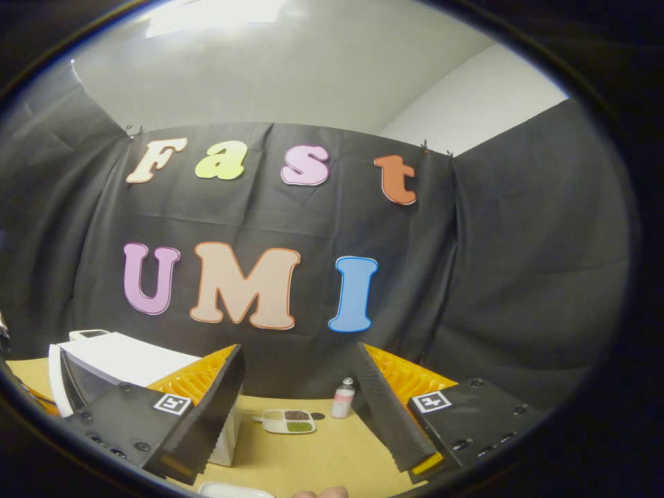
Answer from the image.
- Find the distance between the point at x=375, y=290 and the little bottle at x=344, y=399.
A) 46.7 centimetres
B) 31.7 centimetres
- A
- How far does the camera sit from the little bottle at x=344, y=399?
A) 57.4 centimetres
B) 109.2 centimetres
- A
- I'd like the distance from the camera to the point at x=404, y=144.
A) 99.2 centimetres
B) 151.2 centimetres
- A
